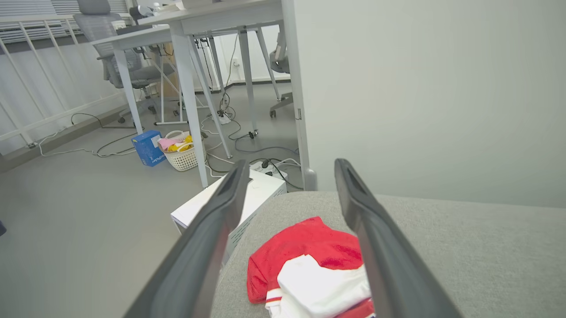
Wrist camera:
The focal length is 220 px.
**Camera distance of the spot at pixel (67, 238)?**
95 centimeters

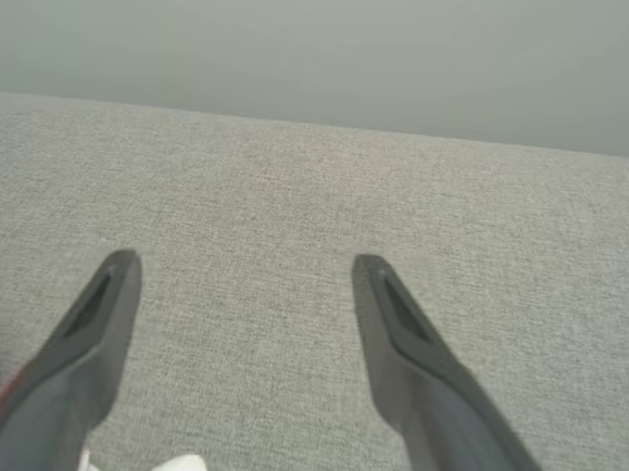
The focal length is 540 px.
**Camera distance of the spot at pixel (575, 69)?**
50 centimeters

